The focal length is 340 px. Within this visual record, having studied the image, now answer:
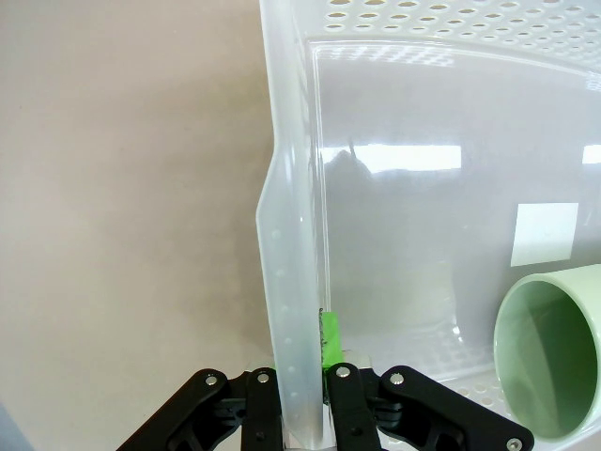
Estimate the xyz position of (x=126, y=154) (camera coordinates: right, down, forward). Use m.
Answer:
(-0.081, -0.038, 0.149)

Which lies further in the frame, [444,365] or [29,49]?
[444,365]

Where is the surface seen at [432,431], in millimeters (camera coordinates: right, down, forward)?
(40, 58, 81)

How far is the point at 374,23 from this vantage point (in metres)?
0.115

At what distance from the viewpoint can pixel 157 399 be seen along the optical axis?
0.619 ft

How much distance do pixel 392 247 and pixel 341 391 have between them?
9.0 centimetres

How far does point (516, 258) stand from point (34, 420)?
36.7 centimetres

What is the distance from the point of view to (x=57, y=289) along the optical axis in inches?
6.39

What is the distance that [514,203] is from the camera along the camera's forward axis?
161 mm

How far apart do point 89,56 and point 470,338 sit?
0.267 metres

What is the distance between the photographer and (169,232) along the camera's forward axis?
0.162m

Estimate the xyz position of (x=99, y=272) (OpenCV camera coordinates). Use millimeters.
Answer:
(-105, 22, 163)

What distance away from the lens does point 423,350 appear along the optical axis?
183mm

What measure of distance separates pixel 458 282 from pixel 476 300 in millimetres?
20

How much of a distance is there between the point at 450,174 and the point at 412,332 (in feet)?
0.291

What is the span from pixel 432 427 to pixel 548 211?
15.6 centimetres

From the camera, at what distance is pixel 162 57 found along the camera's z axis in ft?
0.462

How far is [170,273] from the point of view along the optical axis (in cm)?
16.8

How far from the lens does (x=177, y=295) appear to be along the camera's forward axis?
0.171m
